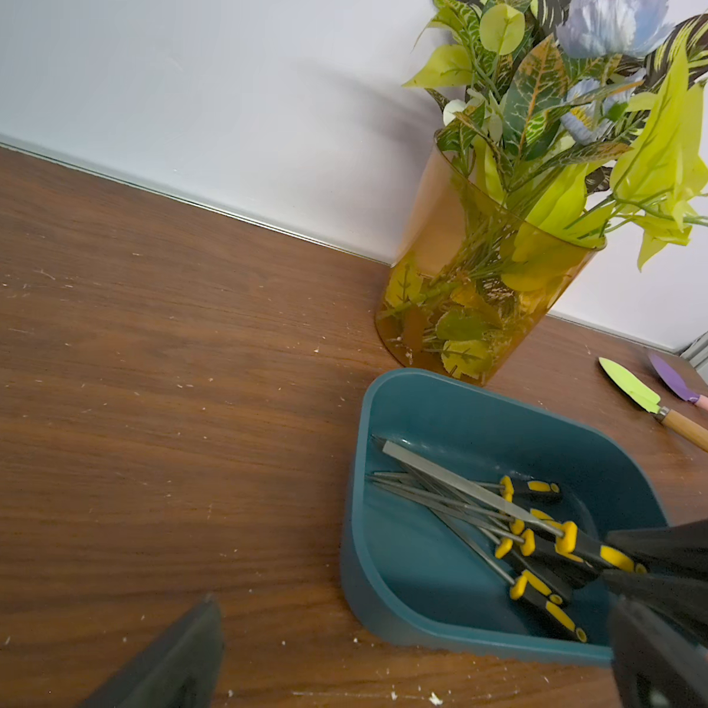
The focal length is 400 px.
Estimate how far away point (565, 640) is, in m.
0.268
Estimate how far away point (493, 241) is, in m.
0.309
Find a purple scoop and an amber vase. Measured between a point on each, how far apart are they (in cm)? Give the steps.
Purple scoop: at (671, 377), depth ≈ 65.1 cm
Amber vase: at (482, 274), depth ≈ 32.9 cm
Gap across the image ≈ 37.5 cm
Depth gap = 65.1 − 32.9 = 32.2 cm
Total distance = √(gap across the image² + depth gap²) = √(37.5² + 32.2²) = 49.4 cm
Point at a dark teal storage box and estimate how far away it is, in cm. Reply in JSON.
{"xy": [423, 593], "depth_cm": 25.4}
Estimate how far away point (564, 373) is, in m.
0.520
